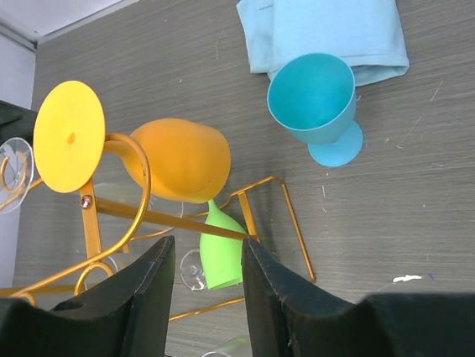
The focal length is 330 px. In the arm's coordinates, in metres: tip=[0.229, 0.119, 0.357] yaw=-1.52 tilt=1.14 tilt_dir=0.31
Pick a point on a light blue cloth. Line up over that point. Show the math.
Light blue cloth: at (361, 31)
Where the gripper would land: (334, 261)
Offset right in the picture ≈ 0.063 m
Offset up in the picture ≈ 0.291 m
Picture right, in the arm's axes = (cos(yaw), sin(yaw)) = (cos(-1.52), sin(-1.52)) = (0.051, -0.999)
Picture up, in the arm's axes = (-sin(yaw), cos(yaw)) = (0.999, 0.051)
Move = offset right × picture right + offset up × picture up = 0.063 × (0.051, -0.999) + 0.291 × (0.999, 0.051) = (0.294, -0.048) m
New position = tip + move = (0.229, 0.119) + (0.294, -0.048) = (0.523, 0.071) m
Length of the move = √(0.294² + (-0.048)²) = 0.298 m
Lined up before the move (within 0.02 m)? 0.298 ≥ 0.02, so no
